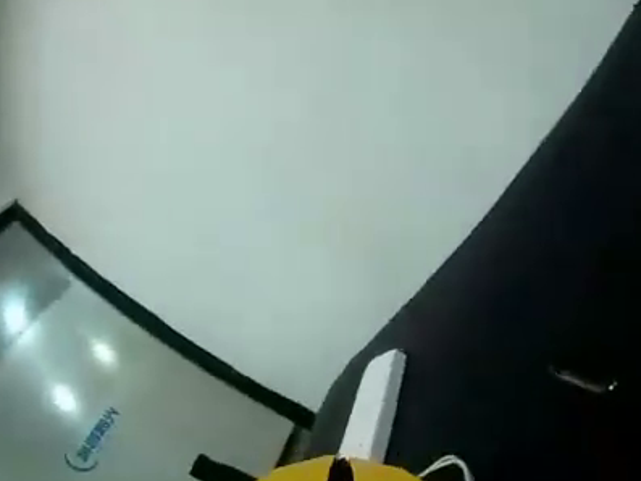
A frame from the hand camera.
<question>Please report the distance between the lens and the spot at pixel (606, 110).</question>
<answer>Approx. 274 mm.</answer>
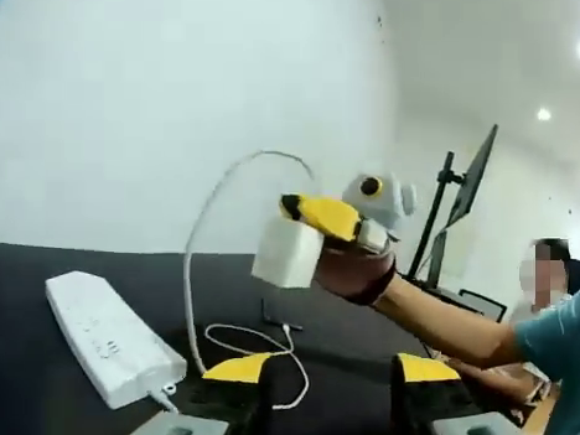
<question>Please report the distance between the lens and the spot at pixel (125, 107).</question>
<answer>Approx. 422 mm.</answer>
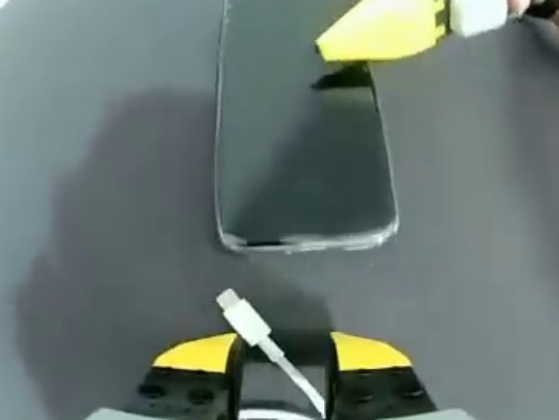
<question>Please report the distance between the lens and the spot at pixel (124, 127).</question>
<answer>Approx. 156 mm.</answer>
